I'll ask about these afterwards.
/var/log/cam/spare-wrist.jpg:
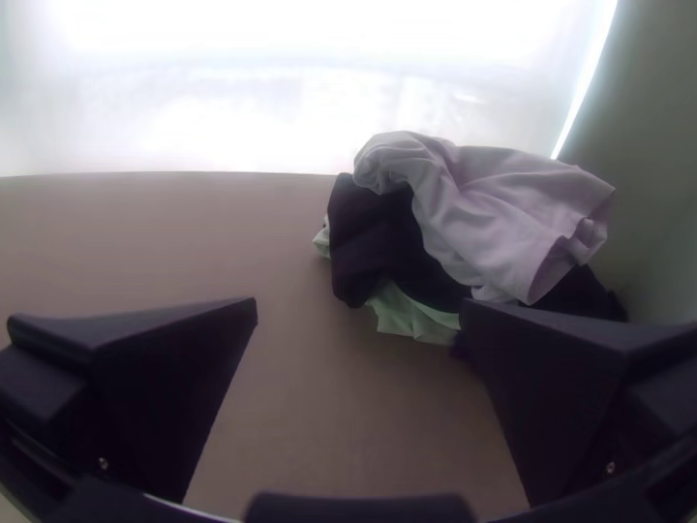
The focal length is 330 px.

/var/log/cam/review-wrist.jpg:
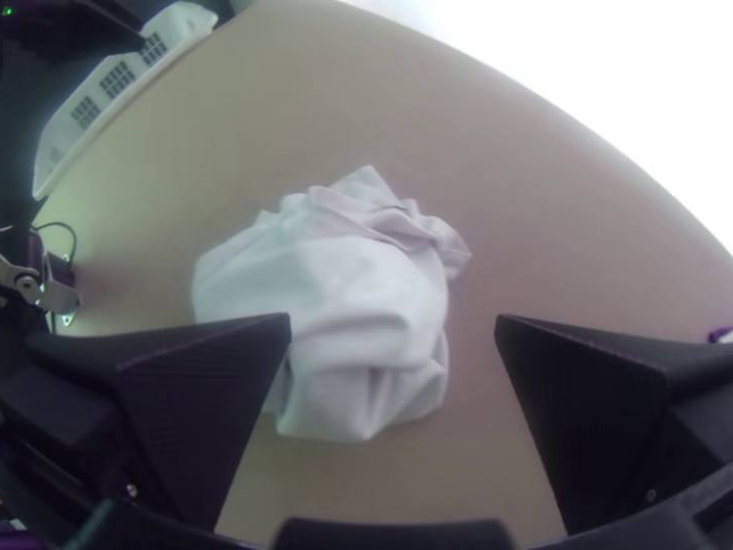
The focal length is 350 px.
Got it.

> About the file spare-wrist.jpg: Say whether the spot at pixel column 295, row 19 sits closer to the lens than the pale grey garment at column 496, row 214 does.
no
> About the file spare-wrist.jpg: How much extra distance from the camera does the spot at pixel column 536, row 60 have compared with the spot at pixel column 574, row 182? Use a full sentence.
Compared with the spot at pixel column 574, row 182, the spot at pixel column 536, row 60 is farther from the lens by 223 mm.
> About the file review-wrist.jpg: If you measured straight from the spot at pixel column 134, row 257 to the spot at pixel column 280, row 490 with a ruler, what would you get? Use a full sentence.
The actual distance between the spot at pixel column 134, row 257 and the spot at pixel column 280, row 490 is close to 337 mm.
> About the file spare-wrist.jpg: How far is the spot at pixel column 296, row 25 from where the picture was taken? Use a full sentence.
Looking through the camera, the spot at pixel column 296, row 25 is about 461 mm away.
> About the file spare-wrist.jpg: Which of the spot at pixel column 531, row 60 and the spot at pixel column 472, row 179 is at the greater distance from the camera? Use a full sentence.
Between the spot at pixel column 531, row 60 and the spot at pixel column 472, row 179, the more distant from the lens is the spot at pixel column 531, row 60.
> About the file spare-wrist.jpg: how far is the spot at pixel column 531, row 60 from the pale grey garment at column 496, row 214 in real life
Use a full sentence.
The direct distance between the pale grey garment at column 496, row 214 and the spot at pixel column 531, row 60 works out to 482 mm.
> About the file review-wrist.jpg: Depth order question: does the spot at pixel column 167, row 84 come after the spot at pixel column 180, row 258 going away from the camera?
yes
